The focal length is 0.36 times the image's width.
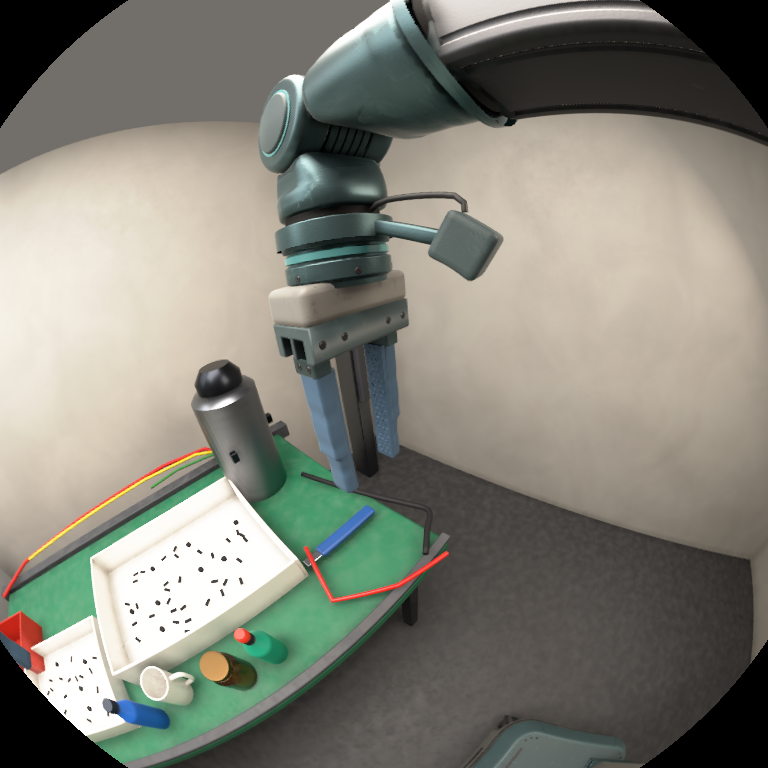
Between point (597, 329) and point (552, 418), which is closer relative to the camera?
point (597, 329)

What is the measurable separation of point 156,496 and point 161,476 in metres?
0.40

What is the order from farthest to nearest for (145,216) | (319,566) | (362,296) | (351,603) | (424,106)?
(145,216) → (319,566) → (351,603) → (362,296) → (424,106)

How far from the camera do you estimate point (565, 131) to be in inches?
24.39

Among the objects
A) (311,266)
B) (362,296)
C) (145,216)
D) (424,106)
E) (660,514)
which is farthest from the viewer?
(660,514)

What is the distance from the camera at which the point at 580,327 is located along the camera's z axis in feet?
3.22

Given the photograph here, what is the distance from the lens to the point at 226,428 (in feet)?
2.07

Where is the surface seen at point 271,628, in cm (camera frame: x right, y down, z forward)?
(-24.2, 52.5, 39.8)

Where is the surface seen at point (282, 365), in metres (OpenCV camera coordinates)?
(-0.557, -0.102, 1.457)

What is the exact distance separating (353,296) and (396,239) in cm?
148.5

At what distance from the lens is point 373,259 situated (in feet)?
0.43

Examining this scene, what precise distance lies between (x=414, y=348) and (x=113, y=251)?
5.438 ft

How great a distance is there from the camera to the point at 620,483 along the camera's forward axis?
1.04m

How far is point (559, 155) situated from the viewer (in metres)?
0.70

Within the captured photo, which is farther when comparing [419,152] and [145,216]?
[419,152]

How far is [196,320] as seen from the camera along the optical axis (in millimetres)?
1033

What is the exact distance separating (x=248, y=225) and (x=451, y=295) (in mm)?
1086

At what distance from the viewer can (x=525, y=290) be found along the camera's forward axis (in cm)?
109.1

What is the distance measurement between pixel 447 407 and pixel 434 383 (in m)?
0.17

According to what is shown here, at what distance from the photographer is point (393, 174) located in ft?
4.03

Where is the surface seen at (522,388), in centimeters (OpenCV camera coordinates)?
(70.1, 2.3, 129.0)

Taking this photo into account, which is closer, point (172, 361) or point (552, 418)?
point (172, 361)

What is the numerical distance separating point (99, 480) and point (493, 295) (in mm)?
2069
